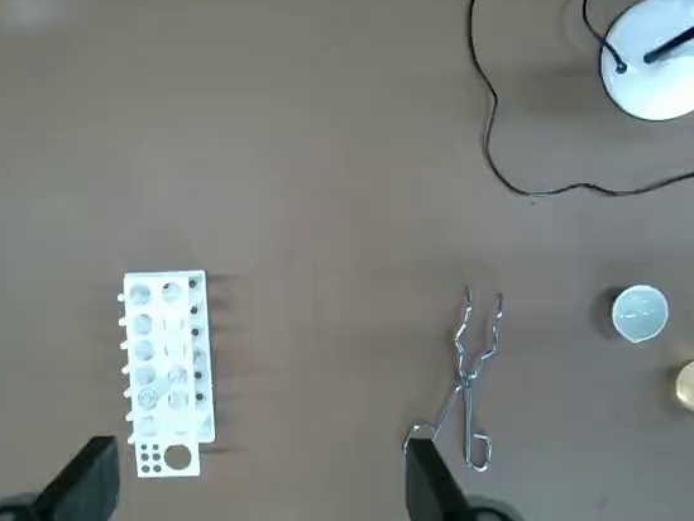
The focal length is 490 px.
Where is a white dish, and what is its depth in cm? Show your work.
Pixel: (639, 307)
Opposite edges: (620, 333), (660, 292)
Size in the image = √((660 - 620)² + (333 - 292)²) = 57 px
True size ≈ 6.7 cm
Depth = focal length × true size / size in the image = 490 × 6.7 / 57 = 57.6 cm
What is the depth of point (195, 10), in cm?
58.0
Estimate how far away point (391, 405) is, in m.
0.623
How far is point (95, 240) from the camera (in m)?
0.611
